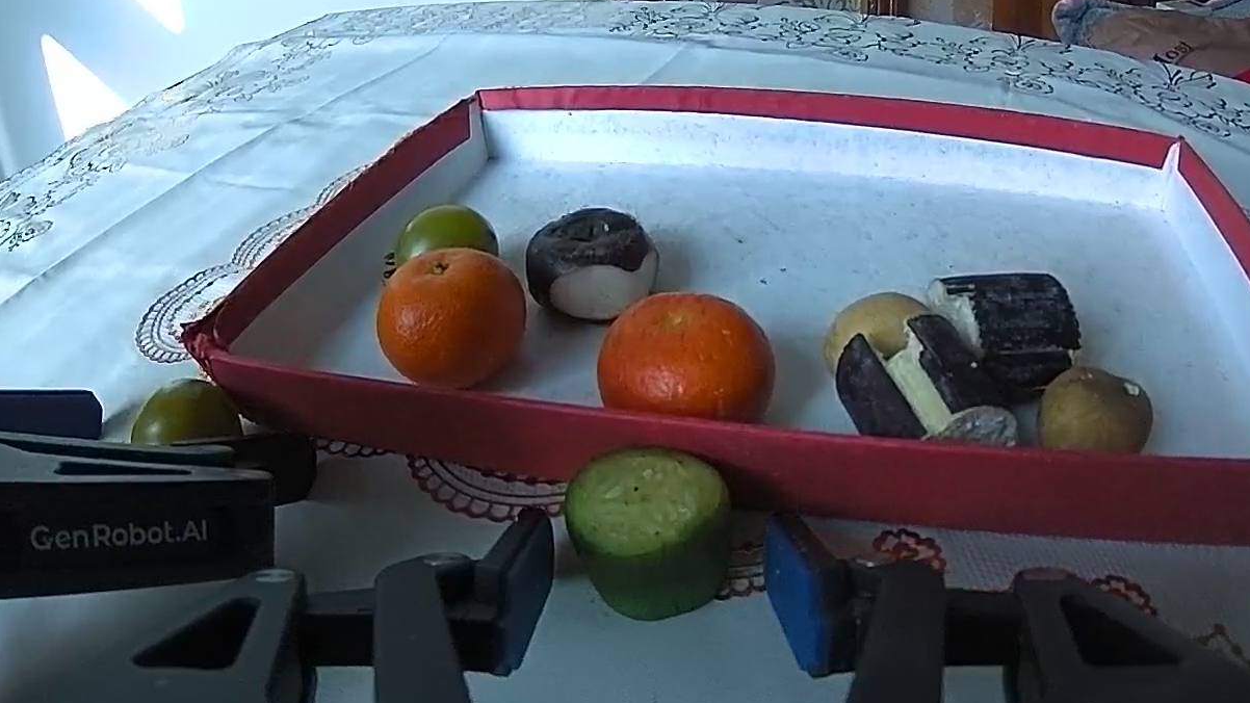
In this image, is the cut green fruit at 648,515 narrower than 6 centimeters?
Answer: Yes
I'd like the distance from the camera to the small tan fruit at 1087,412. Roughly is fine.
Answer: 16 centimeters
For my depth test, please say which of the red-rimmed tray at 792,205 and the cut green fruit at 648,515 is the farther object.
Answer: The red-rimmed tray
